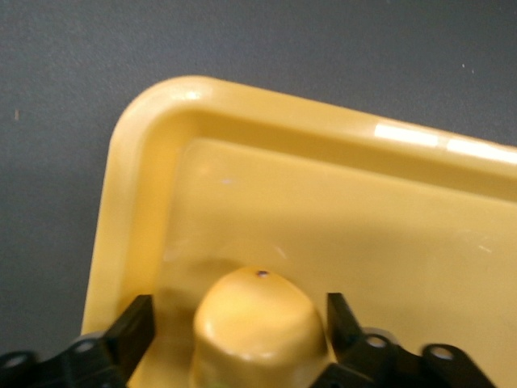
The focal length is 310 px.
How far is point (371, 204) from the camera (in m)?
0.176
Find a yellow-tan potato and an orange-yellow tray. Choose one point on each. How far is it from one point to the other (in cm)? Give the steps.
Yellow-tan potato: at (258, 324), depth ≈ 13.2 cm
Orange-yellow tray: at (146, 203), depth ≈ 15.0 cm
Offset in the image plane ≈ 7.4 cm
Depth offset = 15.0 - 13.2 = 1.8 cm
Total distance = sqrt(offset in the image plane^2 + depth offset^2) = sqrt(7.4^2 + 1.8^2) = 7.6 cm
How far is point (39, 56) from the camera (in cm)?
15.7
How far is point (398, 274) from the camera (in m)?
0.180
